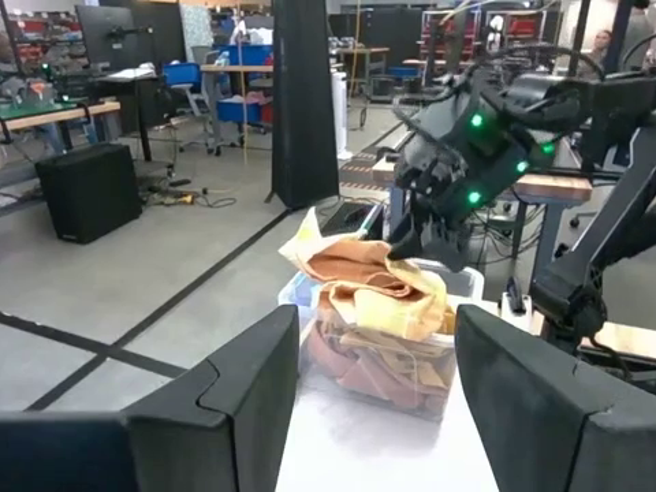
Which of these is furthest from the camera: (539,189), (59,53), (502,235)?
(59,53)

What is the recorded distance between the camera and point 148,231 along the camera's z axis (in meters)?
3.322

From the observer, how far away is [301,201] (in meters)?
3.617

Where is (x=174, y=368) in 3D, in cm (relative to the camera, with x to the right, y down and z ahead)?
(-67.8, 54.1, 196.9)

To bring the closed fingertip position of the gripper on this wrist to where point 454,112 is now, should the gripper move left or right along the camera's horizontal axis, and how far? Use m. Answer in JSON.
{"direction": "right", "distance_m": 0.109}

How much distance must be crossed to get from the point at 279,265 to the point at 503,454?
107.82 inches

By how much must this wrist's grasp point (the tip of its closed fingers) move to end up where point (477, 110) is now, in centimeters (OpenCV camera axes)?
(12.7, -14.8, 30.3)

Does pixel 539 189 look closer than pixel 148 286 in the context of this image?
Yes

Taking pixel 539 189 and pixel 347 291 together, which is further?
pixel 539 189

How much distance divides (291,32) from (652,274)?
9.173 feet

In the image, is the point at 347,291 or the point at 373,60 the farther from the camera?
the point at 373,60

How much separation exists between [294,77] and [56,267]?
2049 mm

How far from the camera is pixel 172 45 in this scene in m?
4.870

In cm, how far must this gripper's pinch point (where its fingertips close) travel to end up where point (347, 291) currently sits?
43.0

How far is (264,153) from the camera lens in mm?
5211

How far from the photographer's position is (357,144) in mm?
4797

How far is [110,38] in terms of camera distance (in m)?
3.635

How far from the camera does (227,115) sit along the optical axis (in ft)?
16.985

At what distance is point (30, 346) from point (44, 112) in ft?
5.790

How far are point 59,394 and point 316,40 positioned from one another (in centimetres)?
270.9

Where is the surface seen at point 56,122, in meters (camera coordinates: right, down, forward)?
(-2.060, -0.940, 3.411)

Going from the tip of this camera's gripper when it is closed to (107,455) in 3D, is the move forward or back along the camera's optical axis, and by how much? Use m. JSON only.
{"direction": "back", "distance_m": 0.075}

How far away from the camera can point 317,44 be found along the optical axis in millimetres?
3227

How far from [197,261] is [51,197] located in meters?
1.171

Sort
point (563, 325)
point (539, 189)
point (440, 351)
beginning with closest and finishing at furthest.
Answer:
point (440, 351) < point (563, 325) < point (539, 189)

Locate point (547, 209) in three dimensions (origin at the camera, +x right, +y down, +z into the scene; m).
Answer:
(0.776, -0.128, 1.536)

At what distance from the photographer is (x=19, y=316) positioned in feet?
7.736
